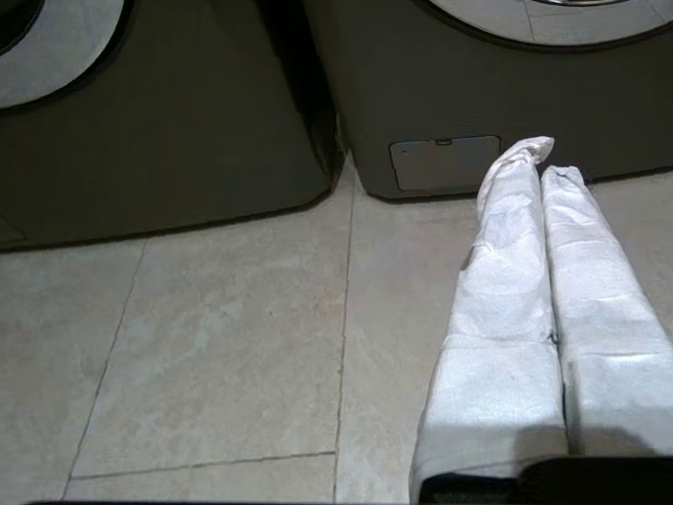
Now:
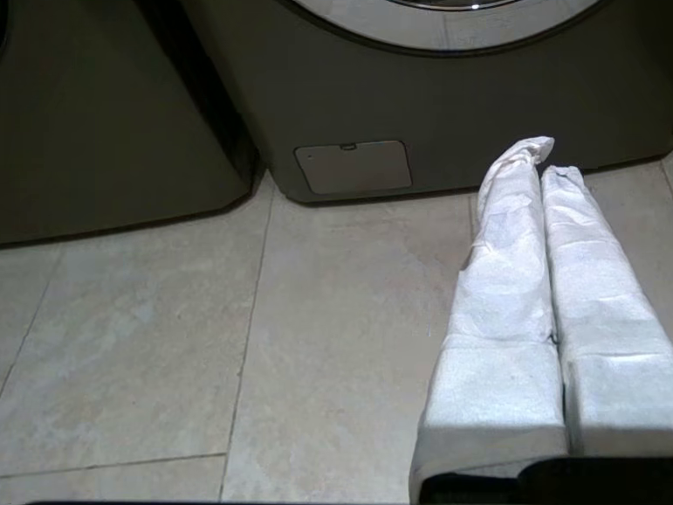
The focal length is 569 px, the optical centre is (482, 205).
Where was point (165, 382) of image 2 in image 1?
[264, 379]
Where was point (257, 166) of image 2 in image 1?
[334, 162]
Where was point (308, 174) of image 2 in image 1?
[399, 169]
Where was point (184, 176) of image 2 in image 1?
[275, 171]
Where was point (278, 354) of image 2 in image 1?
[377, 351]
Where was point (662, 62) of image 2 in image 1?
out of view
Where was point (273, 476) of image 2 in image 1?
[386, 474]
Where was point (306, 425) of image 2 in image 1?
[414, 423]
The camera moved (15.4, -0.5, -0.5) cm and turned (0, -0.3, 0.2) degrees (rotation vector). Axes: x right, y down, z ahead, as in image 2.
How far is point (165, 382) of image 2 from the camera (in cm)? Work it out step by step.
Same point in image 1: (264, 379)
Lens distortion: small
Without the rotation = (264, 379) rotated by (0, 0.3, -0.2) degrees = (268, 379)
Disparity in x = 268 - 165 = 103 px
Pixels from centre = 268 - 482 = -214 px
Depth = (focal length * move right - pixels from centre * move ahead) / disparity = (569 * 15.4 - (-214) * (-0.5)) / 103 = (8762.6 - 107) / 103 = 8655.6 / 103 = 84.0 cm
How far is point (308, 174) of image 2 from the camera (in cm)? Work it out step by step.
Same point in image 1: (399, 169)
Lens distortion: small
Without the rotation = (399, 169) rotated by (0, 0.3, -0.2) degrees = (402, 169)
Disparity in x = 402 - 308 = 94 px
Pixels from centre = 402 - 482 = -80 px
Depth = (focal length * move right - pixels from centre * move ahead) / disparity = (569 * 15.4 - (-80) * (-0.5)) / 94 = (8762.6 - 40) / 94 = 8722.6 / 94 = 92.8 cm
